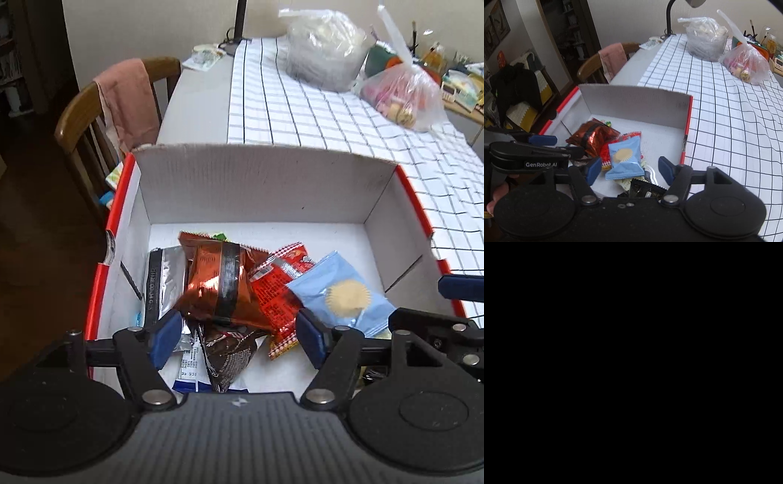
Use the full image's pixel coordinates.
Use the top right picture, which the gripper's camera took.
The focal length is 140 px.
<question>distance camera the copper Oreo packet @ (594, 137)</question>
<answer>27.6cm</answer>
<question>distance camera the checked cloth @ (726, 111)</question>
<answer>33.5cm</answer>
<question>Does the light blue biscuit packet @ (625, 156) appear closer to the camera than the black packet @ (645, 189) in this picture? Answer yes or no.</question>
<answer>no</answer>
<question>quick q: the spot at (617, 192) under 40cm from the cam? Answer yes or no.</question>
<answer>yes</answer>
